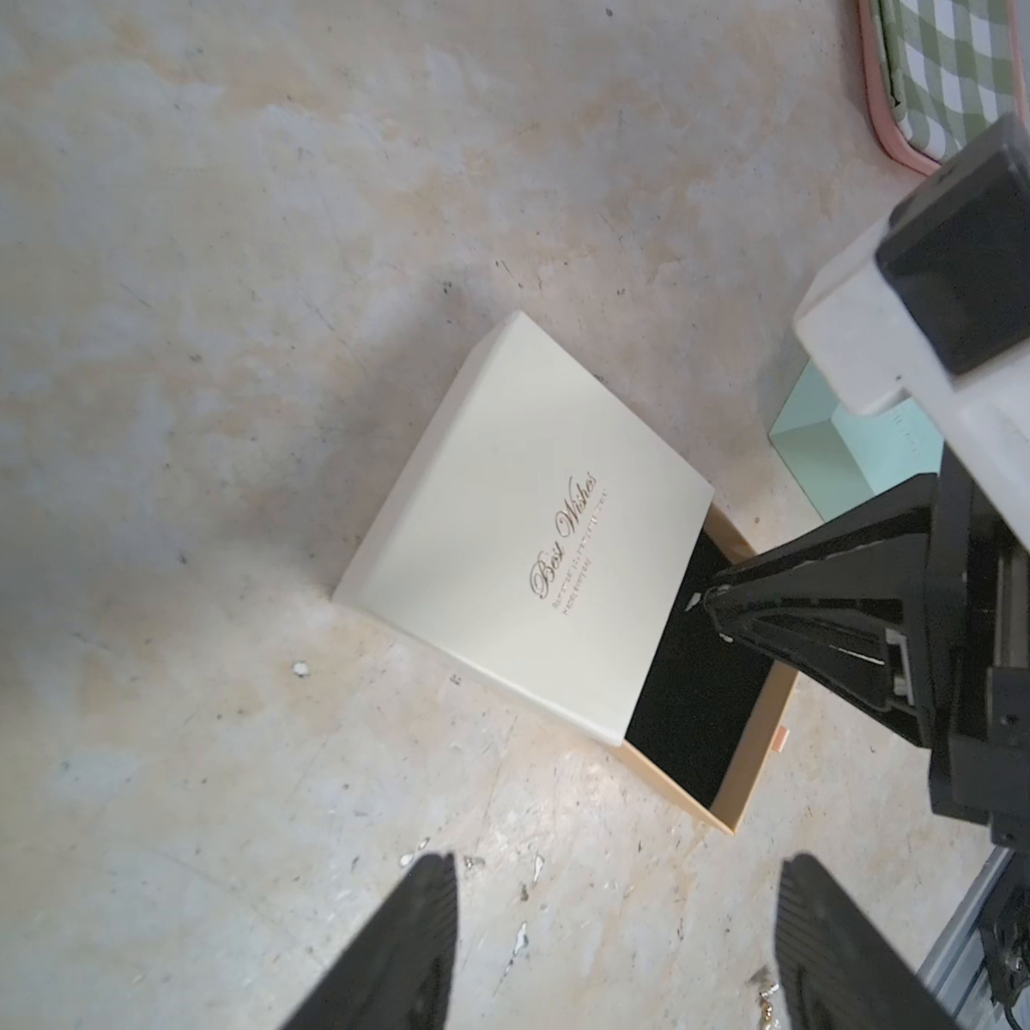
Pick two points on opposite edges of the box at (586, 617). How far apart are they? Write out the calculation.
Real size ≈ 9.0 cm
Edge pixels: (534, 705), (682, 459)
Size in pixels = √((682 - 534)² + (705 - 459)²) = 287 px
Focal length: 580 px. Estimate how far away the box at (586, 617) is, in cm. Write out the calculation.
Distance = focal length × real size / size in pixels = 580 × 9.0 / 287 = 18.2 cm
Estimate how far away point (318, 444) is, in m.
0.167
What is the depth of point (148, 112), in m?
0.147
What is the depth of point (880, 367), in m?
0.110
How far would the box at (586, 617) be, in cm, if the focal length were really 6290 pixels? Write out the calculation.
Distance = focal length × real size / size in pixels = 6290 × 9.0 / 287 = 197.2 cm
